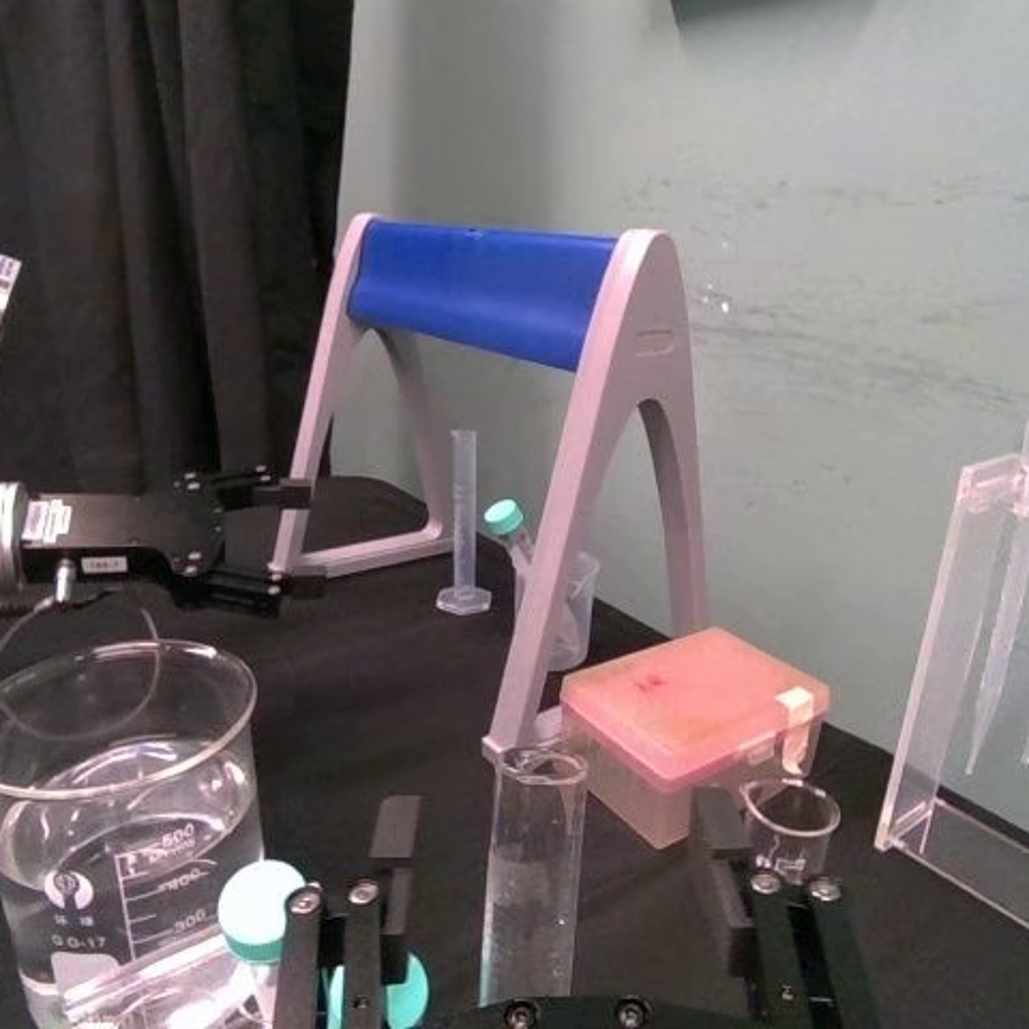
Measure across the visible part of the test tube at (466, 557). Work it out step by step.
Physical span ≈ 11.5 cm
Edge pixels: (461, 614), (475, 461)
Span in pixels = √((475 - 461)² + (614 - 461)²) = 154 px
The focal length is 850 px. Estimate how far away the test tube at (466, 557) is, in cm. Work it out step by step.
Depth = focal length · physical span / span in pixels = 850 · 11.5 / 154 = 63.5 cm
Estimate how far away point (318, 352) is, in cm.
62.6
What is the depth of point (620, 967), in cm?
33.7
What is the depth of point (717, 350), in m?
0.85
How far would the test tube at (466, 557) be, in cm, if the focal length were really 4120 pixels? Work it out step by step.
Depth = focal length · physical span / span in pixels = 4120 · 11.5 / 154 = 307.7 cm
